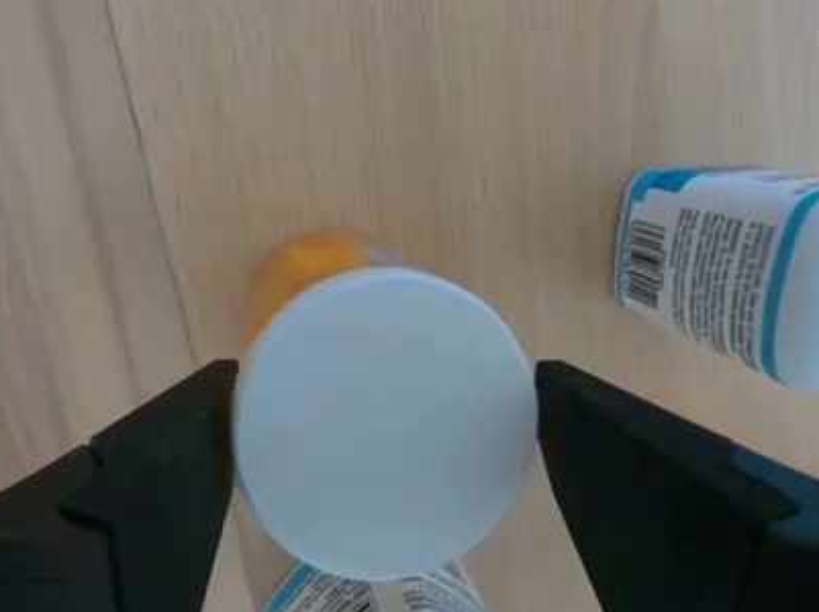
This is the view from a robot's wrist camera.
1. Scrolling through this picture from its lower end, which of the white cap at (384, 400) or the white bottle at (815, 274) do you come across first?
The white cap
2. If the arm must approach the white bottle at (815, 274) from the side without crossing over the white cap at (384, 400) in the image, should it come from the right or left?
Right
3. Would a hand coming straight in from the right edge of the frame pass the white bottle at (815, 274)'s horizontal position before reaching the white cap at (384, 400)'s?
Yes
